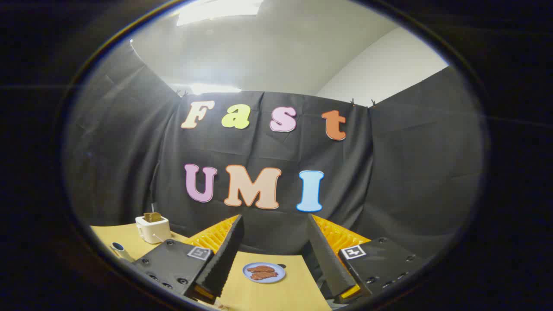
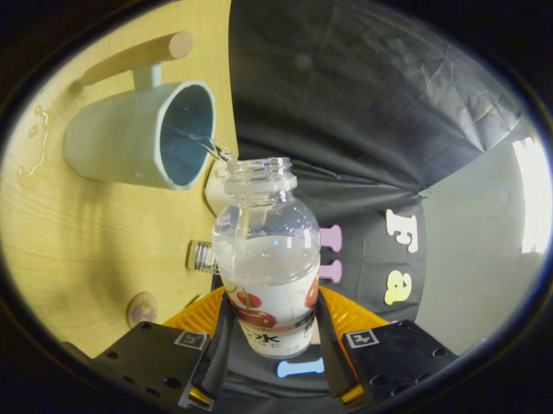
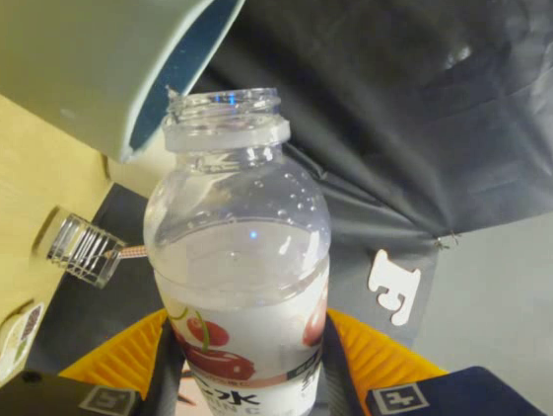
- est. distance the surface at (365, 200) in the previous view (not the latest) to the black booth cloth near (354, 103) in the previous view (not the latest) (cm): 67.4
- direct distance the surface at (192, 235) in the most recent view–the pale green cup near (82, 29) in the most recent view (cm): 8.0
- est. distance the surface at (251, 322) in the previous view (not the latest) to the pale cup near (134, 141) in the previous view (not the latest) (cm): 14.5
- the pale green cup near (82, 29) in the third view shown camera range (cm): 6.8
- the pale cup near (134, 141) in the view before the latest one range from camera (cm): 7.7
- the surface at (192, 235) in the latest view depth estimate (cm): 9.1
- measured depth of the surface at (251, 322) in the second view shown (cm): 10.1
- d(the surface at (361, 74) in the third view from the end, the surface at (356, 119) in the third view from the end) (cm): 88.1
